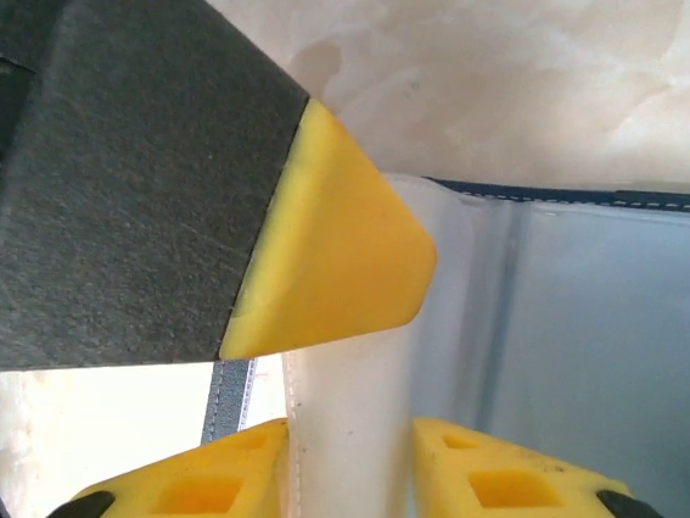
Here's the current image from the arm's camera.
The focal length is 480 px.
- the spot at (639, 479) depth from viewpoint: 9.7 centimeters
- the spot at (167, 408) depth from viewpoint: 20.9 centimeters
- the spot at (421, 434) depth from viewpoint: 8.1 centimeters
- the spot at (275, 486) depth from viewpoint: 7.0 centimeters
